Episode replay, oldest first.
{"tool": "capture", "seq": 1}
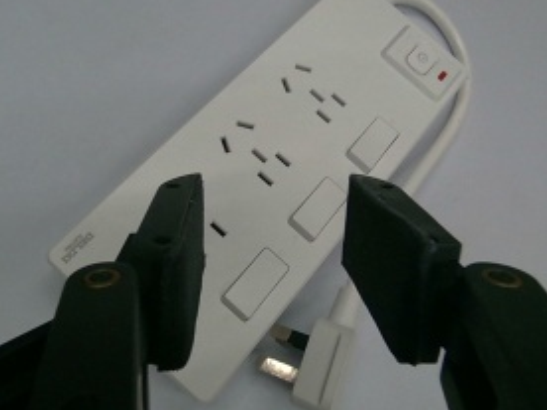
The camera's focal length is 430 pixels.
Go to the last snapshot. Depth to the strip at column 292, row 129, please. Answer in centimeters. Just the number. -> 19.9
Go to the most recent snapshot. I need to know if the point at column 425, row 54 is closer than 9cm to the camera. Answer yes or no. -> No
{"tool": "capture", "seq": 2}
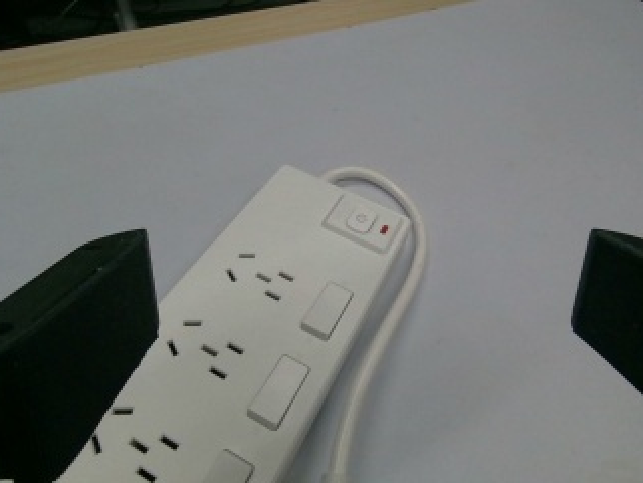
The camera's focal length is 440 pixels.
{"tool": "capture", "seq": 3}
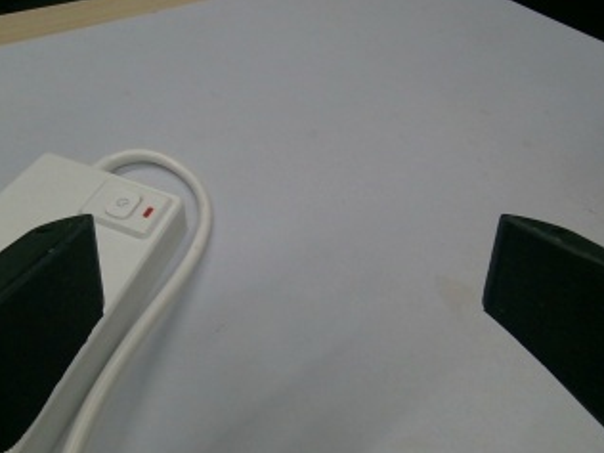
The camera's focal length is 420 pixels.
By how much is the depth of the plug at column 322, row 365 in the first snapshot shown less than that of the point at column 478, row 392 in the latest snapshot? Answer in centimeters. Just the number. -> 2.7
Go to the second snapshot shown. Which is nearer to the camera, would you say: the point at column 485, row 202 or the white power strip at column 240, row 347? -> white power strip at column 240, row 347
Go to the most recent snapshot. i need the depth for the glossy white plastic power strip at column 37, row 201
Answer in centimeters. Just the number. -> 19.0
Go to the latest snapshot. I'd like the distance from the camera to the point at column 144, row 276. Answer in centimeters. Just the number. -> 18.3
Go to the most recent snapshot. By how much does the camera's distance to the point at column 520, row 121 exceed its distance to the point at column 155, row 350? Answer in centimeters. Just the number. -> 16.9
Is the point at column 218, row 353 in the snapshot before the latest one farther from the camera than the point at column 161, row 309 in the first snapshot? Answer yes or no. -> Yes
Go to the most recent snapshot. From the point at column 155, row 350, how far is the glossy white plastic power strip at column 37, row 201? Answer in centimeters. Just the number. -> 9.4
